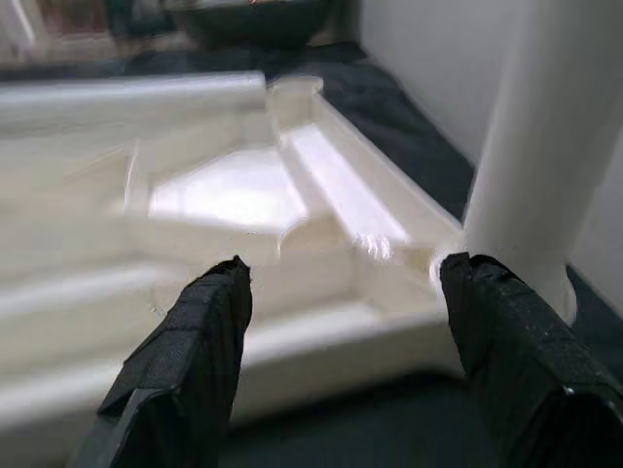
[request] closer one? the spot at pixel x=194, y=370 / the spot at pixel x=346, y=38
[reply] The spot at pixel x=194, y=370.
[request] What's the depth of the spot at pixel x=214, y=273 in this frame (mm)?
[reply] 94 mm.
[request] Where along the depth axis is the spot at pixel x=603, y=375, counting from the camera (mm)?
[reply] 60 mm.
[request] How far is the spot at pixel x=38, y=35 beyond the spot at pixel x=219, y=385 as seen from the camera (mm)?
[reply] 826 mm.
[request] What's the depth of the spot at pixel x=517, y=385 in this frame (mm)?
[reply] 68 mm.
[request] how far between the spot at pixel x=214, y=273 and the spot at pixel x=346, y=38
Answer in mm.
[reply] 878 mm.
